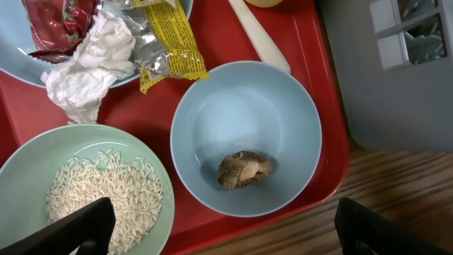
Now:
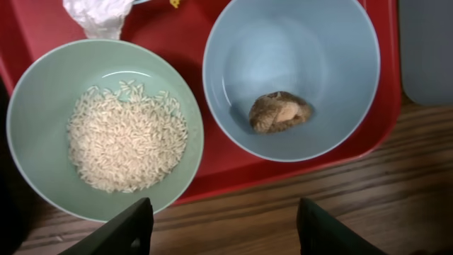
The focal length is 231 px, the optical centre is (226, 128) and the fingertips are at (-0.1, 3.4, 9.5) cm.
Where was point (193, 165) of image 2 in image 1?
[168, 224]
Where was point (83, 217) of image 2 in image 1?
out of view
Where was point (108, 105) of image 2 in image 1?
[87, 174]
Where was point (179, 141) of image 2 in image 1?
[155, 202]
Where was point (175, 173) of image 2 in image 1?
[152, 234]
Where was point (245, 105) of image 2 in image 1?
[214, 164]
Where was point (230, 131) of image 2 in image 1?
[198, 193]
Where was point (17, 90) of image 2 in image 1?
[1, 173]
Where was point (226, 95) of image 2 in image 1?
[196, 157]
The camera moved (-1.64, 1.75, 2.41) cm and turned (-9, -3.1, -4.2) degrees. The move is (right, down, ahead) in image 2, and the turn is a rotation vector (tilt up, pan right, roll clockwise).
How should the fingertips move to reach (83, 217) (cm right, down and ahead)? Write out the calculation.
In image 1: out of view, so can't triangulate
Depth by eye: about 15.2 cm
Right of the camera = (x - centre x) * depth / focal length = (83 - 226) * 15.2 / 231 = -9.4 cm
Down from the camera = (y - centre y) * depth / focal length = (217 - 128) * 15.2 / 231 = 5.9 cm
From the fingertips = (right, down, depth) - fingertips = (-9.4, 5.9, 15.2) - (-0.1, 3.4, 9.5) = (-9.3, 2.5, 5.7) cm
Is that point where the fingertips would close? no
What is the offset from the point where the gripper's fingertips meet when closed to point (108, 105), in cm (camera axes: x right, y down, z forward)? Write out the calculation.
In image 1: (87, 174)
Lens distortion: small
Corrected for the turn = (87, 174) rotated by (9, 3.1, 4.2) degrees = (104, 127)
Shift in y = 127 - 105 = 22 px
Pixels from centre = 127 - 128 = -1 px
Depth = (focal length * move down - pixels from centre * move ahead) / shift = (231 * 1.75 - (-1) * 2.41) / 22 = (404.25 - (-2.41)) / 22 = 406.66 / 22 = 18.5 cm
Right of the camera: about -9.6 cm
Down from the camera: about -1.8 cm
From the fingertips = (right, down, depth) - fingertips = (-9.6, -1.8, 18.5) - (-0.1, 3.4, 9.5) = (-9.5, -5.2, 9.0) cm
Is that point where the fingertips would close? no
